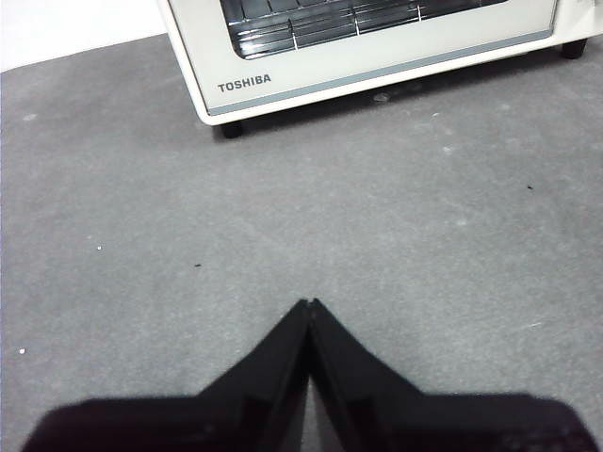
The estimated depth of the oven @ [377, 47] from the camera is 34.6 centimeters.
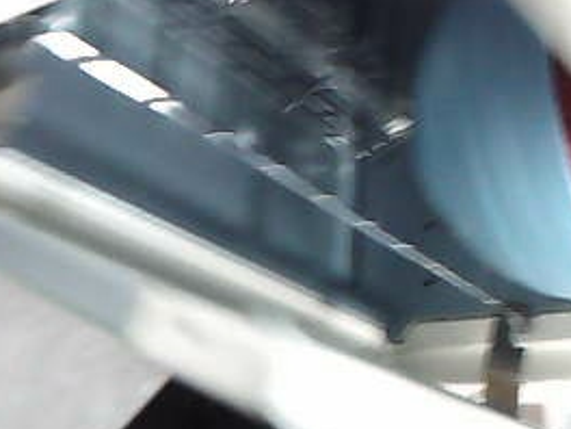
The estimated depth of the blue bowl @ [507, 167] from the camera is 26.3 centimeters.
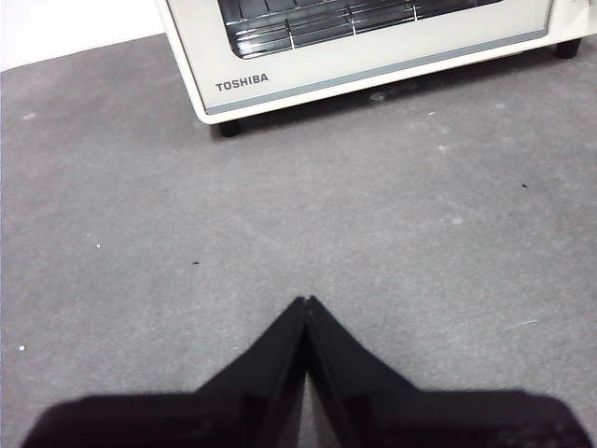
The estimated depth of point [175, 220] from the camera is 31.1 centimeters.
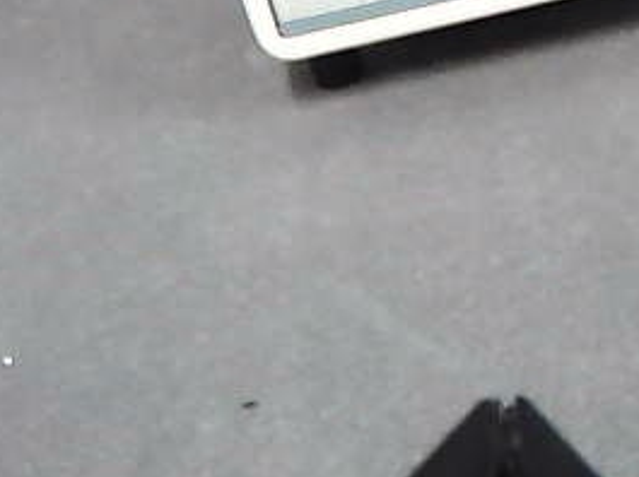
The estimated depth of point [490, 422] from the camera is 12.2 centimeters.
